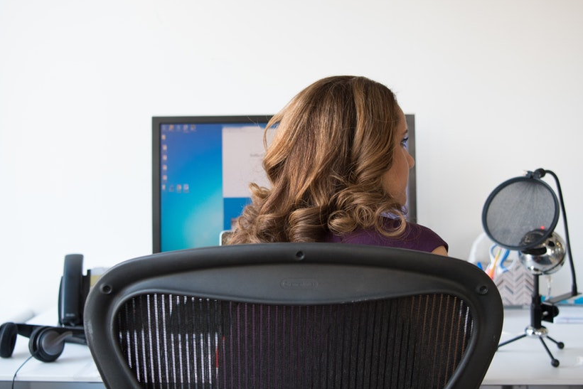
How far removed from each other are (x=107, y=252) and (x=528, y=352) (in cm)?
137

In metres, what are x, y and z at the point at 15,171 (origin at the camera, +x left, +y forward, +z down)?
(0.96, 1.90, -0.08)

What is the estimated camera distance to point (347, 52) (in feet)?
6.02

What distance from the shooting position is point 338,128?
0.90 meters

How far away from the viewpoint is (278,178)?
93cm

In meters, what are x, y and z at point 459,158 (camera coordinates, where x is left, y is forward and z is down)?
(-0.58, 1.84, -0.13)

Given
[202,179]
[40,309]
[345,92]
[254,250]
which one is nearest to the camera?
[254,250]

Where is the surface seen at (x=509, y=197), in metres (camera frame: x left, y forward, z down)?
(-0.58, 1.41, 0.01)

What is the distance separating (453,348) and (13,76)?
1800 millimetres

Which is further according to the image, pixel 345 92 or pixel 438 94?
pixel 438 94

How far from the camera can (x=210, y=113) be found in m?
1.86

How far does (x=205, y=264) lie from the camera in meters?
0.58

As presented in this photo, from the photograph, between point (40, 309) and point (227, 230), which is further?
point (40, 309)

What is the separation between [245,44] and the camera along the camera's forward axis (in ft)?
6.07

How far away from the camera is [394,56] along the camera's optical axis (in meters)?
1.83

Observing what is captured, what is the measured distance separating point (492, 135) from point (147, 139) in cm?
119

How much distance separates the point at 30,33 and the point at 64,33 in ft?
0.39

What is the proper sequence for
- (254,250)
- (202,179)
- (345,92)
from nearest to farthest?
1. (254,250)
2. (345,92)
3. (202,179)

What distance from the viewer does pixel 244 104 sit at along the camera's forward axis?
185 cm

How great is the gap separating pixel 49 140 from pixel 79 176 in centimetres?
16

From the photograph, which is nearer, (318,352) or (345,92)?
(318,352)

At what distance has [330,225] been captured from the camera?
82 centimetres

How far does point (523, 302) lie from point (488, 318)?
112 centimetres
